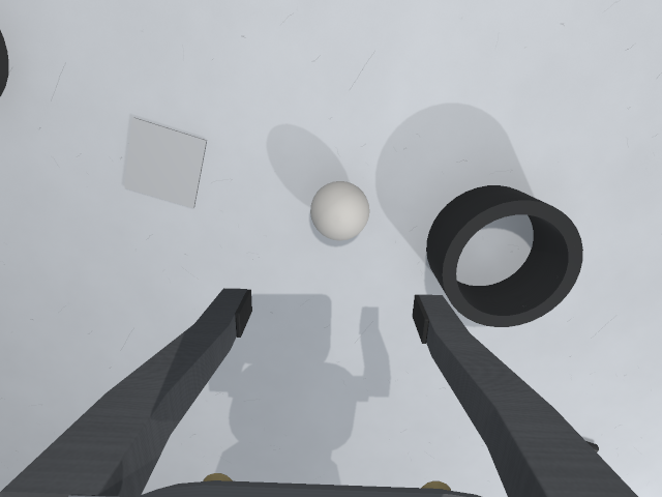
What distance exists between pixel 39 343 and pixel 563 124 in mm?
470

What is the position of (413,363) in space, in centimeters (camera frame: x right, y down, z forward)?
(7.6, 10.6, 34.6)

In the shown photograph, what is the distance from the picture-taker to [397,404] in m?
0.363

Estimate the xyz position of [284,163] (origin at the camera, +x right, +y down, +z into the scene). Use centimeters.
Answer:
(-3.4, -6.4, 28.2)

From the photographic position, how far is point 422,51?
0.254 metres

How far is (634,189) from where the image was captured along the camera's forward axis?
288mm

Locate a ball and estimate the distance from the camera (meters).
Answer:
(339, 210), 0.251 meters

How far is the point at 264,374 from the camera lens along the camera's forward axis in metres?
0.351

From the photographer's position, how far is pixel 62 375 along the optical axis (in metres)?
0.353

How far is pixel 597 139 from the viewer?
0.274m

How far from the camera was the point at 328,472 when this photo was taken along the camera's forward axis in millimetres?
397

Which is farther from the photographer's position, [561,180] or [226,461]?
[226,461]

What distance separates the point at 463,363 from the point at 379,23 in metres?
0.230

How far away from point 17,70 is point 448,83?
29.9cm

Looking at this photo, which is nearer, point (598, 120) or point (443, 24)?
point (443, 24)

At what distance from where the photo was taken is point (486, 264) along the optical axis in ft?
1.018

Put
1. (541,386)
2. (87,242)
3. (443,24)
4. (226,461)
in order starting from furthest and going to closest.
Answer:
(226,461) > (541,386) > (87,242) > (443,24)

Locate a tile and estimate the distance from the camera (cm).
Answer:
(164, 163), 28.0 cm

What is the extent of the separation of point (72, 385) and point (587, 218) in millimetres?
476
